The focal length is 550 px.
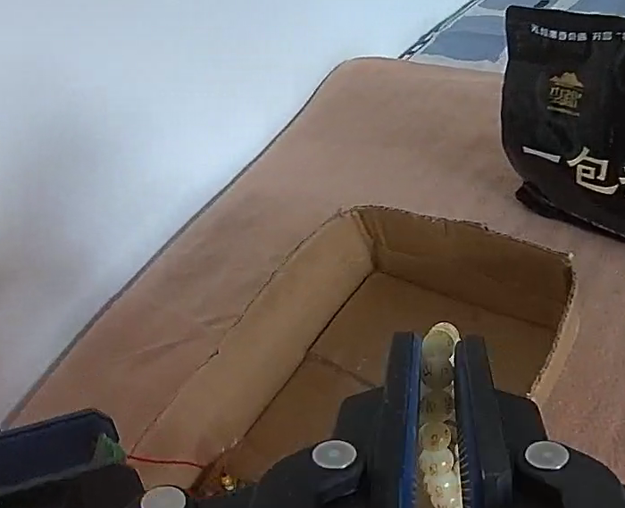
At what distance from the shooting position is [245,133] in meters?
0.572

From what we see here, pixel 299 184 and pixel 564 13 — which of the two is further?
pixel 299 184

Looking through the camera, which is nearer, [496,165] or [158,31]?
[496,165]

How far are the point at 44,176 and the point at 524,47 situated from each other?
402 mm

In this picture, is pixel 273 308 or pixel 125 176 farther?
pixel 125 176

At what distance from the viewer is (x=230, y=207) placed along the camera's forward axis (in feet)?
1.739

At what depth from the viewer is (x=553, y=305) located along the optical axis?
0.293m

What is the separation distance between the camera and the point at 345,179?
492 mm

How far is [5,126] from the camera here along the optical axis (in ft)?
1.333

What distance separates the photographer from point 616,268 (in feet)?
1.038

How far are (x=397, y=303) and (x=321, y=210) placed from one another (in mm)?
137

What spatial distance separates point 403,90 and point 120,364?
38.4cm

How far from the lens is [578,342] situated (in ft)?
0.969

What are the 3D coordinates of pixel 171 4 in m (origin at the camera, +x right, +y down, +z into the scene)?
(-0.141, -0.227, 0.468)

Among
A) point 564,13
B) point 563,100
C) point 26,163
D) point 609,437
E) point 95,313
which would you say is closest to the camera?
point 609,437

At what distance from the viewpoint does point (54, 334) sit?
0.488 meters

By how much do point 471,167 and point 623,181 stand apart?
0.511 ft

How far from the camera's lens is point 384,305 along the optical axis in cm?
36.8

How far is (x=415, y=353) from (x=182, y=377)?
32.4 centimetres

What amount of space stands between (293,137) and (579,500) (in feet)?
1.749

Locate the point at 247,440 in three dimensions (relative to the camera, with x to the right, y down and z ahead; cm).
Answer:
(-4.5, 11.9, 34.0)

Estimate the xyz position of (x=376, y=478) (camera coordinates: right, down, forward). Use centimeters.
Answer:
(0.8, 3.4, 7.9)

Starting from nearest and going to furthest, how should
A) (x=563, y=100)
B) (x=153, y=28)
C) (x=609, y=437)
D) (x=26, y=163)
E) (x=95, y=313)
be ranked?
(x=609, y=437), (x=563, y=100), (x=26, y=163), (x=153, y=28), (x=95, y=313)
